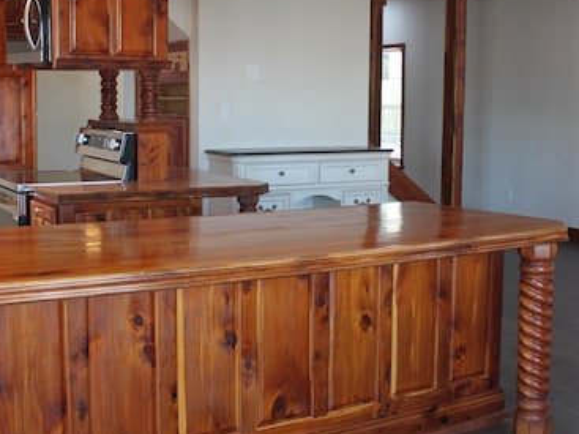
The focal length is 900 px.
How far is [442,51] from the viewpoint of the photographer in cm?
934

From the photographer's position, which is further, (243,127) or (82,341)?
(243,127)

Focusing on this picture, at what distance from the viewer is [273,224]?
3.10 metres

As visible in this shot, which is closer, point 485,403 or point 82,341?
point 82,341

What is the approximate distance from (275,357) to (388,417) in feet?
1.76

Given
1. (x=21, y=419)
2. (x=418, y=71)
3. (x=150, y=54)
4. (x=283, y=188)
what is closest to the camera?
(x=21, y=419)

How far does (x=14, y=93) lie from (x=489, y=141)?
477 centimetres

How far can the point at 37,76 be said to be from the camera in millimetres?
6482

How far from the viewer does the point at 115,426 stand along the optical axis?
2.63m

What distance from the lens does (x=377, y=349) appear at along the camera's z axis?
10.0 ft

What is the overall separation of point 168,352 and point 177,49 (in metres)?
4.97

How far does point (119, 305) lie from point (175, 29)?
434 cm

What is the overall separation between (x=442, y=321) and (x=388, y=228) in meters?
0.41

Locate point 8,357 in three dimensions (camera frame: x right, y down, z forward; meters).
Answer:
(-0.75, 0.38, 2.47)

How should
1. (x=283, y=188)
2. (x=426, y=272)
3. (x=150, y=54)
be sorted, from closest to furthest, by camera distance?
(x=426, y=272), (x=150, y=54), (x=283, y=188)

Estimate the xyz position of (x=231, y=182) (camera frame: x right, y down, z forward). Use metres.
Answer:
(-0.30, -0.18, 4.64)

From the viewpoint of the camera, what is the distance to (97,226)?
3019 millimetres

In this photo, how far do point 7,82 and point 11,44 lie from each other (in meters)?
1.22

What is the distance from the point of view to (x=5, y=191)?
487 centimetres

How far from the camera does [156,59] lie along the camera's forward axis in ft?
14.8

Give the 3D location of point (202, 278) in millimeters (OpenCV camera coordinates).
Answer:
(-231, 164, 2413)

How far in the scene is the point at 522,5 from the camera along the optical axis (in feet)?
27.8

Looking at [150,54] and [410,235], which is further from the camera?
[150,54]
